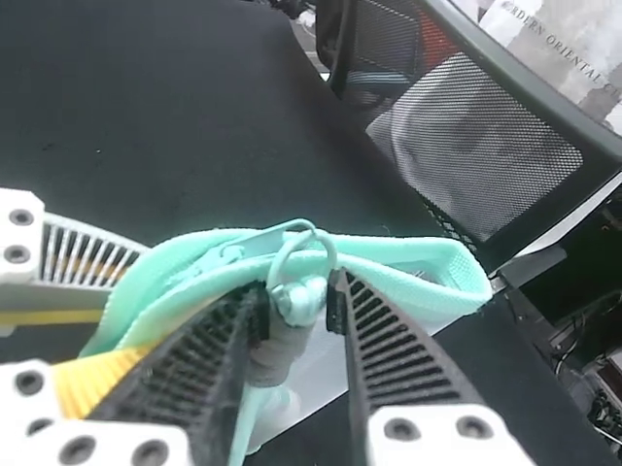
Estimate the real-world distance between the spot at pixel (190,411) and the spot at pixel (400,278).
0.087 meters.

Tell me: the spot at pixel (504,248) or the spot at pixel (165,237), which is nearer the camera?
The spot at pixel (165,237).

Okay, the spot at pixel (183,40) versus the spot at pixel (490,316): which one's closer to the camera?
The spot at pixel (490,316).

